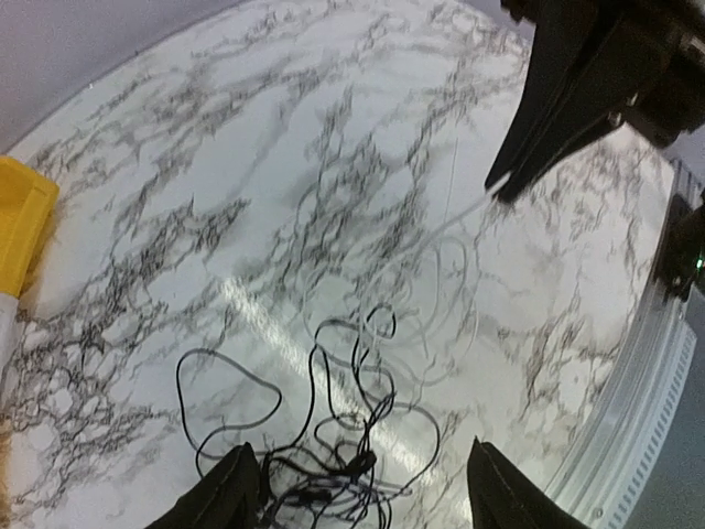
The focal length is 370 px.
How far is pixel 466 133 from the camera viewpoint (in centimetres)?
40.4

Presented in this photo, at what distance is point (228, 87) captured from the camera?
386 mm

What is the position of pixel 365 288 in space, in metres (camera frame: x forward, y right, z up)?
(0.317, 0.005, -0.014)

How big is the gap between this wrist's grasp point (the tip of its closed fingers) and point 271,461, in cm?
19.8

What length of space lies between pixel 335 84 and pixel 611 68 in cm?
37.6

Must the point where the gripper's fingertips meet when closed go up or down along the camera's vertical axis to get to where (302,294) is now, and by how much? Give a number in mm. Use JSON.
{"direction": "up", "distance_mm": 34}

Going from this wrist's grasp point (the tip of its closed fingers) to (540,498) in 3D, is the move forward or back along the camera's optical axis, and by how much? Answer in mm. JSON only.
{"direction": "back", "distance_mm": 33}

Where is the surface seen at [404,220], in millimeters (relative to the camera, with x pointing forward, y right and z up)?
(347, 43, 48)

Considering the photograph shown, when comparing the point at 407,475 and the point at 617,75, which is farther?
the point at 407,475

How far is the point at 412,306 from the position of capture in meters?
0.316

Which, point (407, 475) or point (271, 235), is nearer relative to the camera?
point (407, 475)

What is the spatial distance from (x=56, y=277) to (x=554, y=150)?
399mm

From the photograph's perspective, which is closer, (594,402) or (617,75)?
(617,75)

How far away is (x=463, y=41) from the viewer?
487 millimetres

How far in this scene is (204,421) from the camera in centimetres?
25.8

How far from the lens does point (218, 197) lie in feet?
1.084

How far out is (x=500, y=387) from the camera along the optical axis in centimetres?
29.9

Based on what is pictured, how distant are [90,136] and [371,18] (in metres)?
0.429

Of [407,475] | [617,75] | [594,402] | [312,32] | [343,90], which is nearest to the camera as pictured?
[617,75]

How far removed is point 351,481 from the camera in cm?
25.6

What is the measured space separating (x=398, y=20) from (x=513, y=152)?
0.510 m

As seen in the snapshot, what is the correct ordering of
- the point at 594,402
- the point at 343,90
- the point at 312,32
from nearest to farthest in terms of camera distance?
the point at 594,402 < the point at 343,90 < the point at 312,32

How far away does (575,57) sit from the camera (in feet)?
0.297

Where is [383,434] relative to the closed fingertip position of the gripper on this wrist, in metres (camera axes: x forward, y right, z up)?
(0.181, 0.018, -0.075)

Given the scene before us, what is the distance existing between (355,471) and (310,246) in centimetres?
19.2

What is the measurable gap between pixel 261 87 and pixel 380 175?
7.26 inches

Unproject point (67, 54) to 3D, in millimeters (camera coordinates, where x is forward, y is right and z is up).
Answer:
(327, -385, 287)
